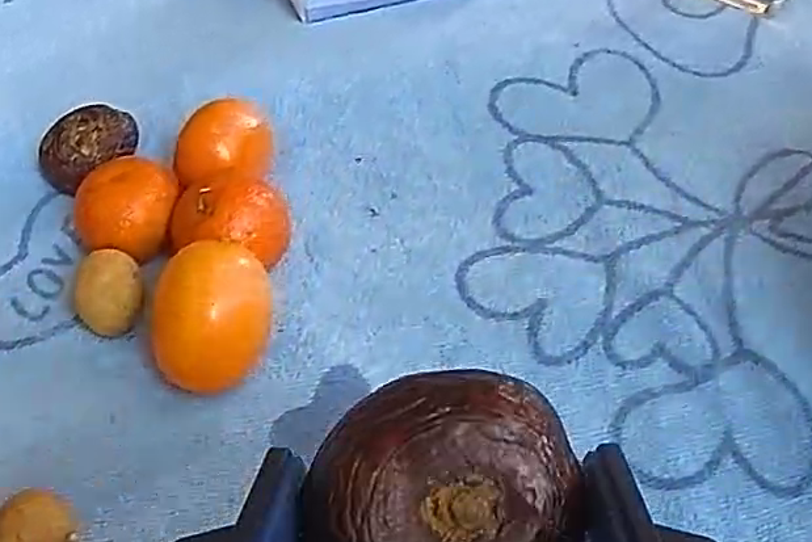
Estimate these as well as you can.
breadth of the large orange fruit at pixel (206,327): 35mm
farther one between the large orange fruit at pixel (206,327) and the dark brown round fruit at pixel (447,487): the large orange fruit
